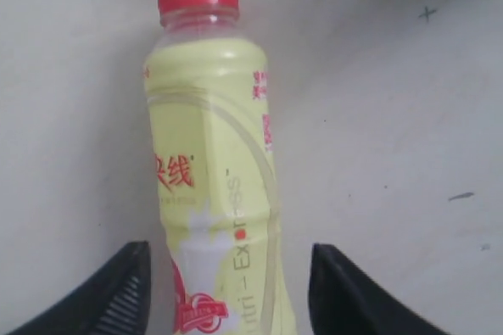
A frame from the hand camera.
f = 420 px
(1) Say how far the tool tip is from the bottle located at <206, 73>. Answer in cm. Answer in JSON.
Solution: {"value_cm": 9.8}
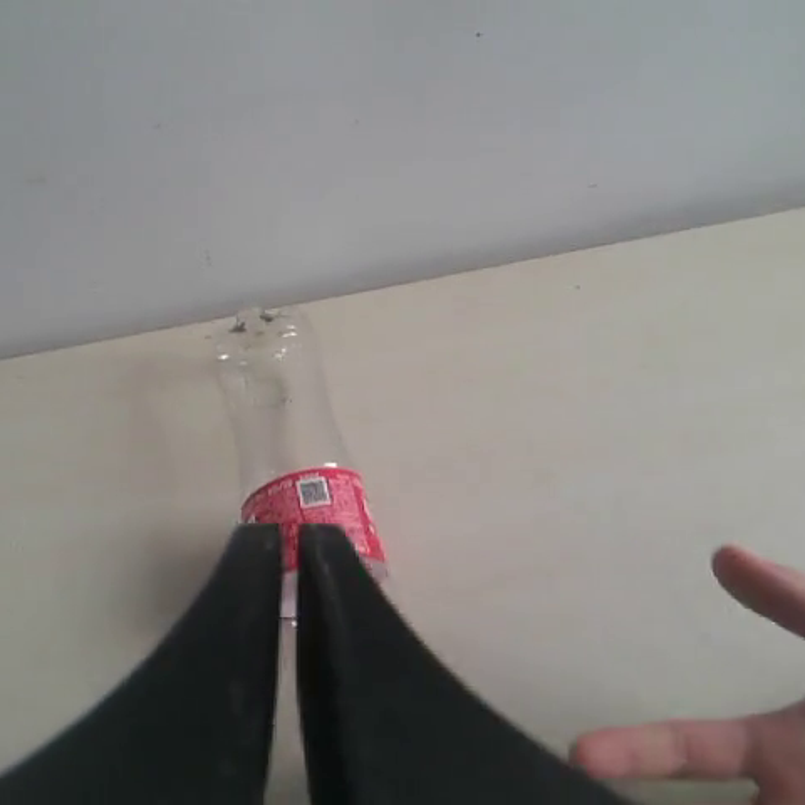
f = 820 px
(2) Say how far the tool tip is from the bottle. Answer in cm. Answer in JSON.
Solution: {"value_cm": 26.6}
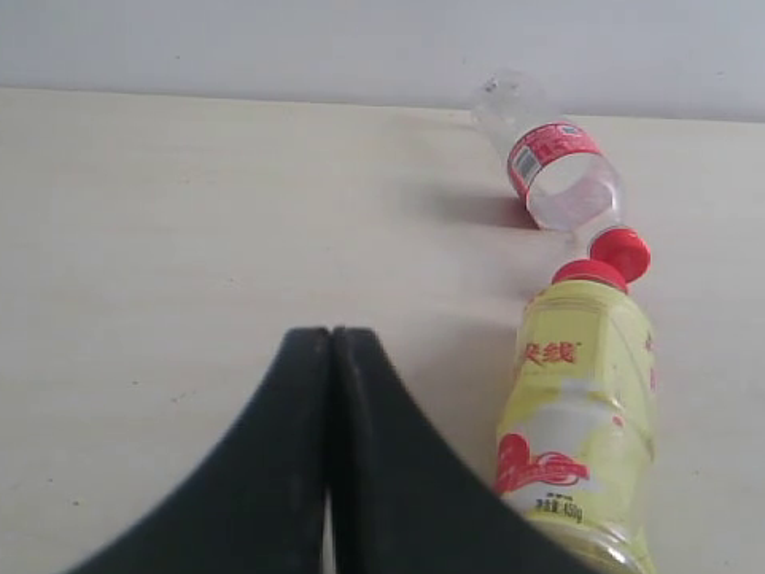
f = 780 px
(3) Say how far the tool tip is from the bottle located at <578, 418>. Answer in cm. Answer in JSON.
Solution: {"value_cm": 22.2}
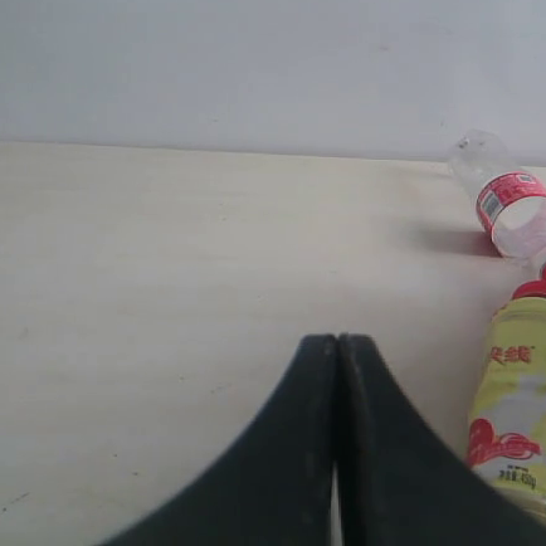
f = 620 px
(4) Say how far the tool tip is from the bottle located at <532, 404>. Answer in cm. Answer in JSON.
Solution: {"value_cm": 22.3}
